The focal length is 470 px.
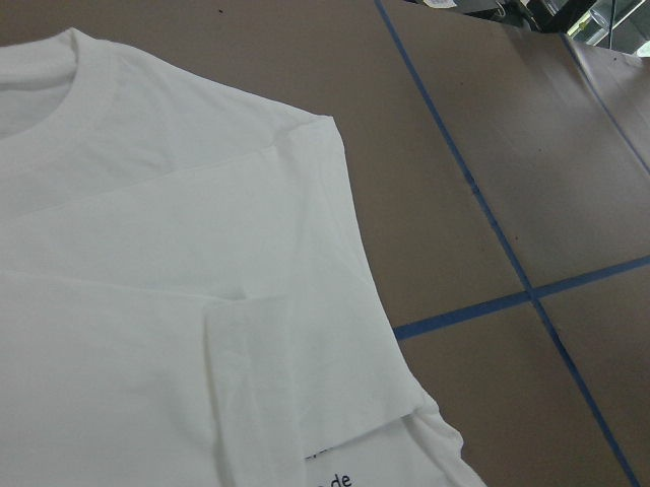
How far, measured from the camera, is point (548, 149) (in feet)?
1.930

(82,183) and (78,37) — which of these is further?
(78,37)

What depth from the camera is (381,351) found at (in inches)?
12.78

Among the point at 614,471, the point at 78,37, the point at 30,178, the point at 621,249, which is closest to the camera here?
the point at 30,178

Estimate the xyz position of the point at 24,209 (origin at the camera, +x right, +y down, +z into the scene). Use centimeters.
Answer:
(-17.2, -2.1, 26.9)

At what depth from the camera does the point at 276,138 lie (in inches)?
15.17

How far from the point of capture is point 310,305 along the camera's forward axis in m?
0.319

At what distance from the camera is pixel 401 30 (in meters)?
0.565

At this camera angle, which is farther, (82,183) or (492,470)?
(492,470)

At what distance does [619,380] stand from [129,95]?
48.3 centimetres

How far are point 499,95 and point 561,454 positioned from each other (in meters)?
0.425

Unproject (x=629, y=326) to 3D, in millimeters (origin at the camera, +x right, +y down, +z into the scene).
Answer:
(313, 82, 485)

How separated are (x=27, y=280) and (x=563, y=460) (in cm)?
38.4

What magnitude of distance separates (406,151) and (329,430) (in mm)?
277

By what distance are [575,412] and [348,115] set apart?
324 mm

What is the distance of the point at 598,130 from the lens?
0.685 metres

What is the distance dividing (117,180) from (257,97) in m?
0.147

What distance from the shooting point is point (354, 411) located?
0.297m

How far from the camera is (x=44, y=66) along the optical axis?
321 mm

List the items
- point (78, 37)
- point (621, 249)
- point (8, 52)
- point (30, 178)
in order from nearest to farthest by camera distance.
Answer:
point (30, 178) < point (8, 52) < point (78, 37) < point (621, 249)

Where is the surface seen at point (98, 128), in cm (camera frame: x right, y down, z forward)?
(-15.2, -7.9, 31.6)

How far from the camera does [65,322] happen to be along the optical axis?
249 millimetres

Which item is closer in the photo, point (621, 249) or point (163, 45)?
point (163, 45)
